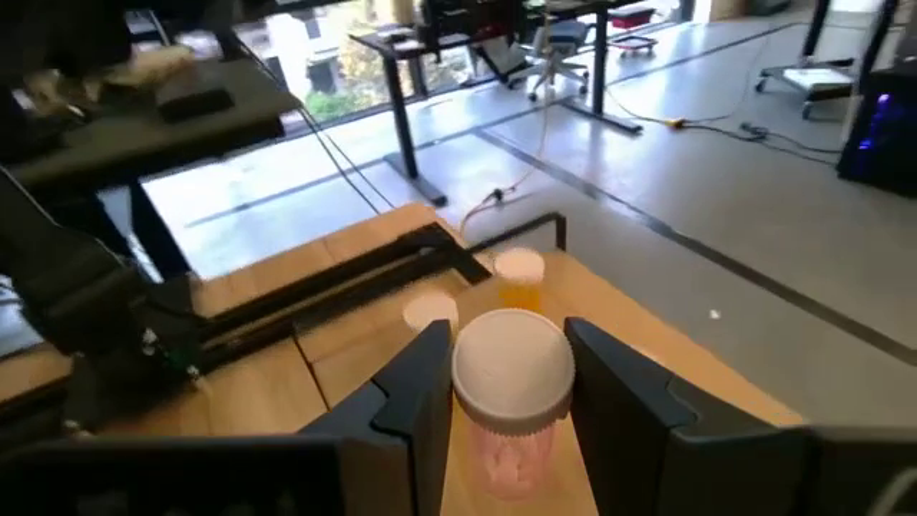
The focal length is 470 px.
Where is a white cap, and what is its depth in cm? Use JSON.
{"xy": [513, 353], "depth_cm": 9.5}
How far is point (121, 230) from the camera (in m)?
0.777
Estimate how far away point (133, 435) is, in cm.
44.4
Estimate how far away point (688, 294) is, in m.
1.726
